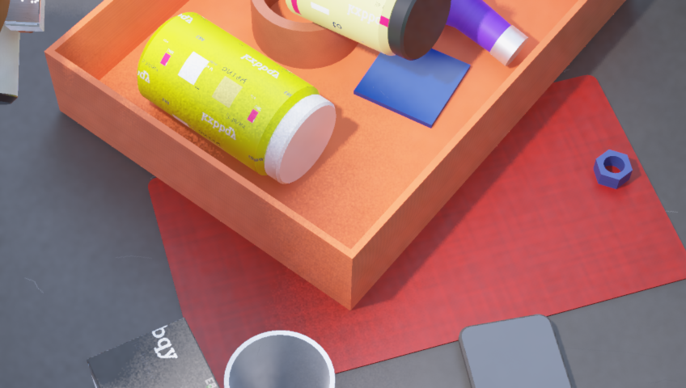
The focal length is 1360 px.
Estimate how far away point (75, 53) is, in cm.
107.3
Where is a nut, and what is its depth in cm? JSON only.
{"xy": [616, 162], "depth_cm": 107.9}
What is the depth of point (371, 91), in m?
1.113
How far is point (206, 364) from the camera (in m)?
0.790
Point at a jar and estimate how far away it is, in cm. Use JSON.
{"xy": [235, 97], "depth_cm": 102.1}
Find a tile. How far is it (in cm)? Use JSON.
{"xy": [413, 84], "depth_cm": 111.8}
